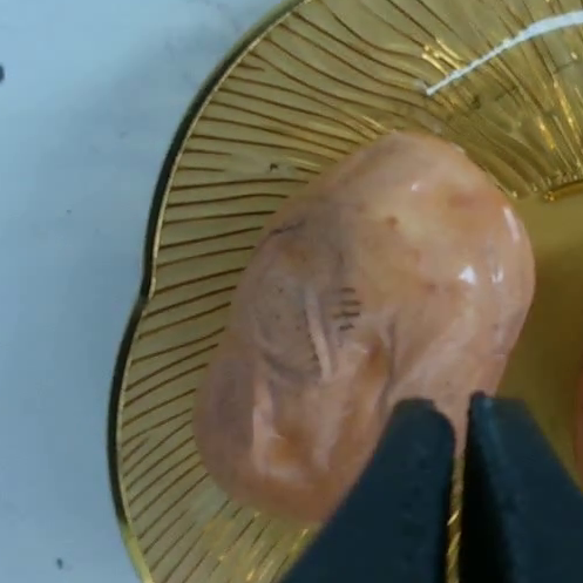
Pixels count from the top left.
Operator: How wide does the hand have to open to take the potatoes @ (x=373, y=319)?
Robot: I'd say 0.056 metres.
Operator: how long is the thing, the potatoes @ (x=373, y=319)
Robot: Roughly 0.084 metres.
